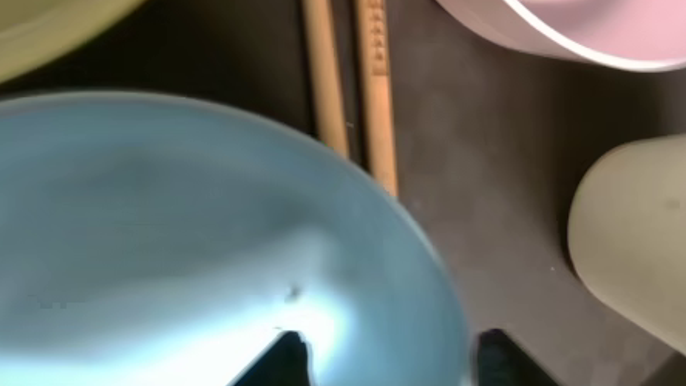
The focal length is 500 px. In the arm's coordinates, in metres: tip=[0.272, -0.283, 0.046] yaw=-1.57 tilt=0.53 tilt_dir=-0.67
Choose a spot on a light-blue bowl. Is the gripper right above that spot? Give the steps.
Light-blue bowl: at (130, 230)
Going straight down, the gripper lands at: (338, 307)
Offset right in the image ≈ -0.047 m
Offset up in the image ≈ 0.020 m
Image right, in the arm's axes = (cos(yaw), sin(yaw)) = (cos(-1.57), sin(-1.57)) = (0.001, -1.000)
Image up, in the arm's axes = (-sin(yaw), cos(yaw)) = (1.000, 0.001)
Move = offset right · image right + offset up · image up = -0.047 · (0.001, -1.000) + 0.020 · (1.000, 0.001) = (0.020, 0.047) m
New position = tip + move = (0.272, -0.283) + (0.020, 0.047) = (0.292, -0.236) m
Distance to move = √(0.020² + 0.047²) = 0.051 m
Lined up (within 0.02 m)? 0.051 ≥ 0.02, so no
